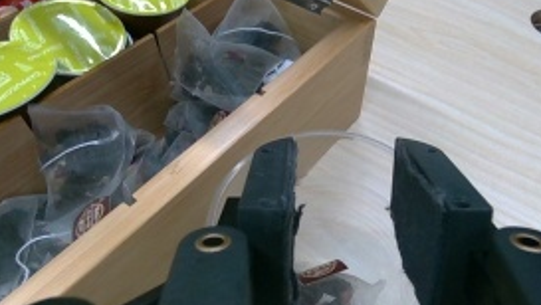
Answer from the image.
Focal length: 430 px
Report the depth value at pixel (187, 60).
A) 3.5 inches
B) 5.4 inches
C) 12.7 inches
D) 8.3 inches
D)

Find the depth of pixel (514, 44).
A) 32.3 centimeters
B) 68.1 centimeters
A)

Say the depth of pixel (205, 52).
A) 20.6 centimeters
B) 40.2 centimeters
A)

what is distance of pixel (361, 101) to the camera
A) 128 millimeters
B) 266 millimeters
B)

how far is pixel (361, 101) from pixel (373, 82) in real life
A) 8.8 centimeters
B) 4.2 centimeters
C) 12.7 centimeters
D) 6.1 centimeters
B)

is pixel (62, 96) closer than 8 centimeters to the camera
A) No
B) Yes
A)

